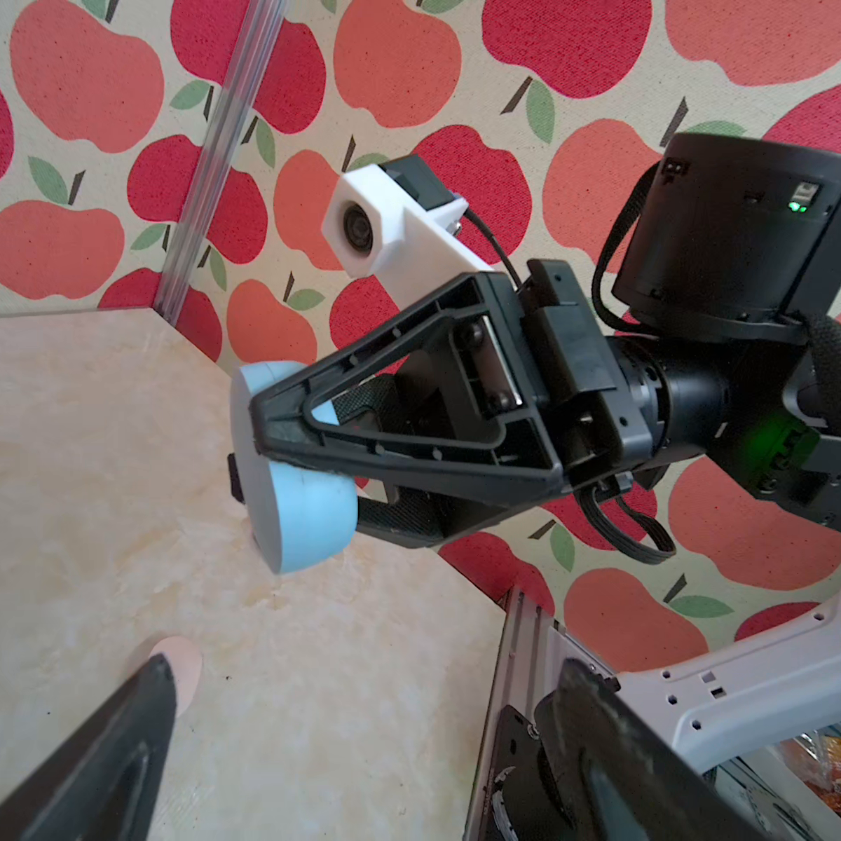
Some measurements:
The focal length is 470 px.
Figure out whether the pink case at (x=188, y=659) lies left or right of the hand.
Left.
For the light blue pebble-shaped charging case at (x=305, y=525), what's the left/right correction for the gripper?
Left 0.7 inches.
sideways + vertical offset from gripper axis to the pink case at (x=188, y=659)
Left 5.2 inches and down 9.0 inches.
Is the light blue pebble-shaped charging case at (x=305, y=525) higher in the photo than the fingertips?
Yes.
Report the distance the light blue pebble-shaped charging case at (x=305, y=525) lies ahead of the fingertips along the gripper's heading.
1.8 inches.
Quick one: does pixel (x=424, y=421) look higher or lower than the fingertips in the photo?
Higher.
